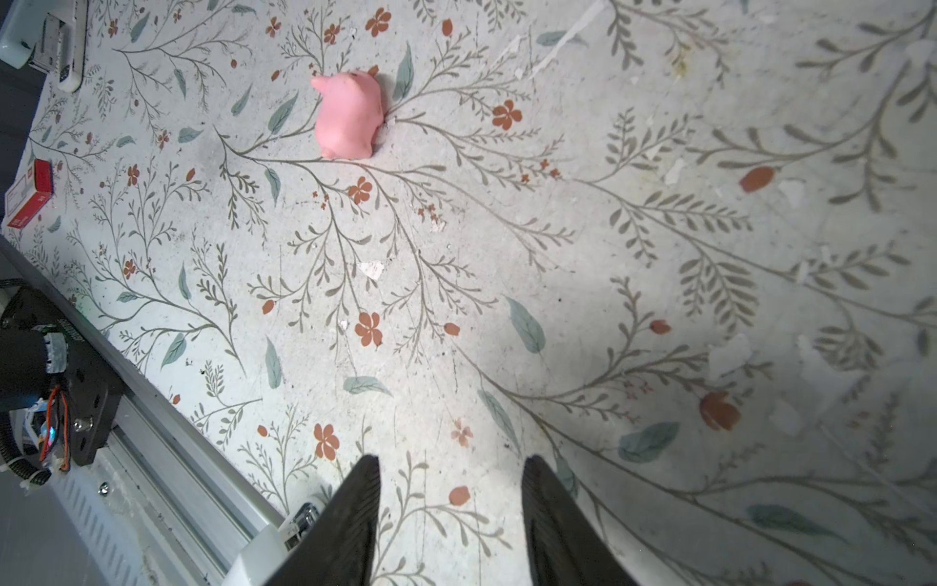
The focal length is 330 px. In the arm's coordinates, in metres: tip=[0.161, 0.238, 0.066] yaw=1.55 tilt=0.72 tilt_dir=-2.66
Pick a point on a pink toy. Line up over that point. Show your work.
Pink toy: at (349, 120)
Going straight down, the gripper lands at: (498, 425)
Gap right in the picture ≈ -0.066 m
Gap up in the picture ≈ 0.139 m
Picture right, in the arm's axes = (cos(yaw), sin(yaw)) = (cos(1.55), sin(1.55)) = (0.021, 1.000)
Picture up, in the arm's axes = (-sin(yaw), cos(yaw)) = (-1.000, 0.021)
Move = gap right · picture right + gap up · picture up = -0.066 · (0.021, 1.000) + 0.139 · (-1.000, 0.021) = (-0.140, -0.063) m
New position = tip + move = (0.161, 0.238) + (-0.140, -0.063) = (0.021, 0.175) m
Length of the move = √((-0.140)² + (-0.063)²) = 0.154 m
Lined up to begin with (within 0.02 m)? 0.154 ≥ 0.02, so no
